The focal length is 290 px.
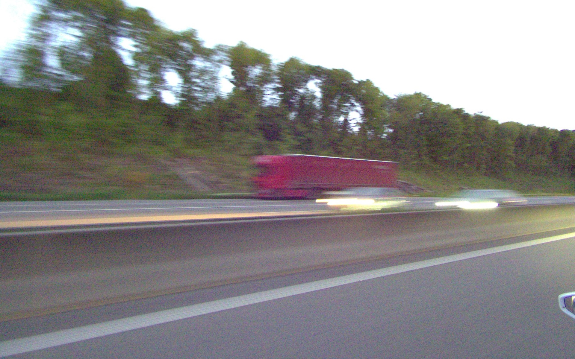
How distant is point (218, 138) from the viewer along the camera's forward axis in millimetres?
56289

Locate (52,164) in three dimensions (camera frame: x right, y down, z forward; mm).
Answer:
(-26767, -1833, 33266)

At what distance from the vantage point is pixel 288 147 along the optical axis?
57.9 m

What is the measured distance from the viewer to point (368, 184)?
31.3m

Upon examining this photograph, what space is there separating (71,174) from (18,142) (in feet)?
34.6

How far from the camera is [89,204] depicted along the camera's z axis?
715 inches

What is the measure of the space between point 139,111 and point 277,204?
1702 inches

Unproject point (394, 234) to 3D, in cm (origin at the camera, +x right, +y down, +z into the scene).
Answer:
(219, 106, 615)

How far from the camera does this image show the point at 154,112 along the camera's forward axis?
5415cm

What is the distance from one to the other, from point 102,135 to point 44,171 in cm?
953

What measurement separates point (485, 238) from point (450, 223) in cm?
147

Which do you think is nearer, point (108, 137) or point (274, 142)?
point (108, 137)

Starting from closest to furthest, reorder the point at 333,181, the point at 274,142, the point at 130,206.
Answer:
the point at 130,206
the point at 333,181
the point at 274,142

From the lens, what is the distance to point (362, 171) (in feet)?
101

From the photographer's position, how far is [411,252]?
20.3 feet

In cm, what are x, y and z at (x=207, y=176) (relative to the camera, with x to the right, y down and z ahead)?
(-1126, -68, 4058)

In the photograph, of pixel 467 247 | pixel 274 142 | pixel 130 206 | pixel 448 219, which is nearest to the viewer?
pixel 467 247

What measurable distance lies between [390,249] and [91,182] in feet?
112

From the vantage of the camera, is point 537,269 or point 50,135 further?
point 50,135

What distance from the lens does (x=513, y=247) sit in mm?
7037

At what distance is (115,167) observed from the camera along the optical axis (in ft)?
119

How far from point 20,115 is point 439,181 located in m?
84.3

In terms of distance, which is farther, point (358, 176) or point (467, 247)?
point (358, 176)
